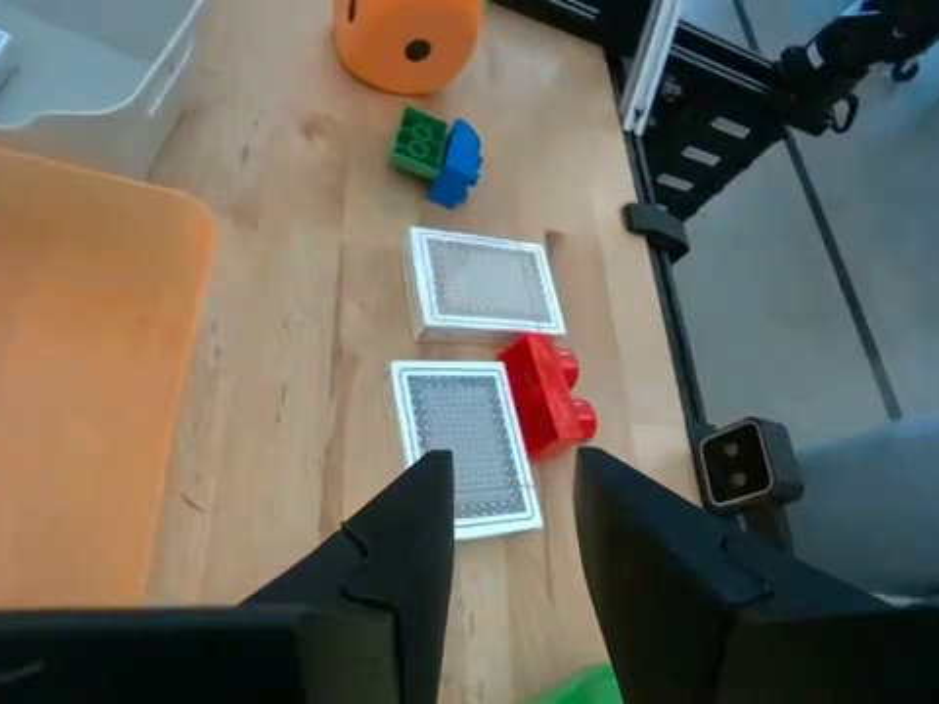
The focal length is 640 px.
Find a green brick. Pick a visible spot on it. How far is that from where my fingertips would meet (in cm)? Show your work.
Where the fingertips would meet: at (509, 469), depth ≈ 11.0 cm
Green brick: at (417, 153), depth ≈ 39.6 cm
Ahead = object depth - fingertip depth = 39.6 - 11.0 = 28.6 cm
Right of the fingertips ≈ -3.1 cm
Down from the fingertips ≈ -14.7 cm
Distance = √(ahead² + right² + down²) = √(28.6² + (-3.1)² + (-14.7)²) = 32.3 cm
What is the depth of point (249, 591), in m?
0.26
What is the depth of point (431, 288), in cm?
35.0
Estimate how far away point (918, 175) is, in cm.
288.0
